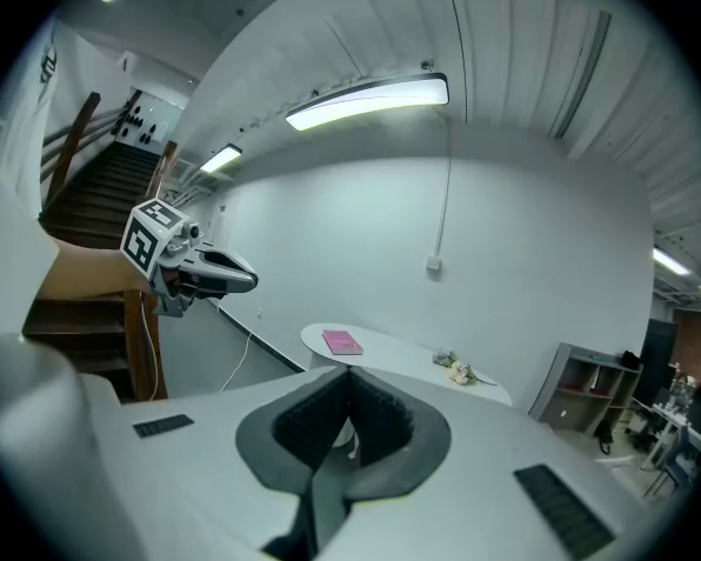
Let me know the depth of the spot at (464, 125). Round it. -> 1.0 meters
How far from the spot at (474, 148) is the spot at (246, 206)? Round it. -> 2.7 meters
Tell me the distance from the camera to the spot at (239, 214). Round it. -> 2.3 meters
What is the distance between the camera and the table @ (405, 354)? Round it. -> 0.9 meters
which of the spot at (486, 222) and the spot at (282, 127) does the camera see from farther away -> The spot at (282, 127)
